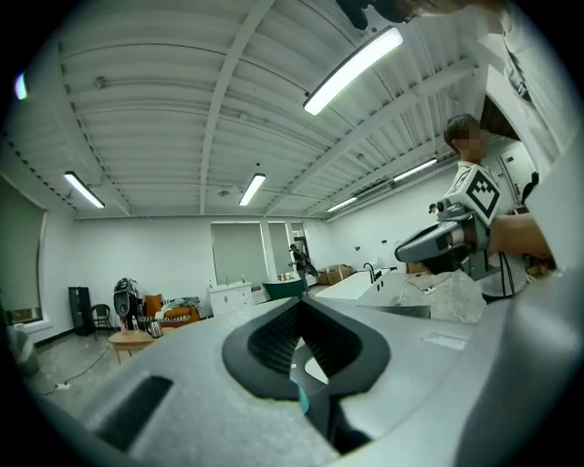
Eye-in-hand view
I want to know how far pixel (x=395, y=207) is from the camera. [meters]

4.085 meters

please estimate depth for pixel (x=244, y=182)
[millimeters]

2808 millimeters

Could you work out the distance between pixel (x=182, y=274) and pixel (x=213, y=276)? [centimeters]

77.9 centimeters

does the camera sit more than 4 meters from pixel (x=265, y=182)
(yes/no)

no

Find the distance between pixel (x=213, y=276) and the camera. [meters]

3.269 meters

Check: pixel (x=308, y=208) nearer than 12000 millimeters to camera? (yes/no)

yes

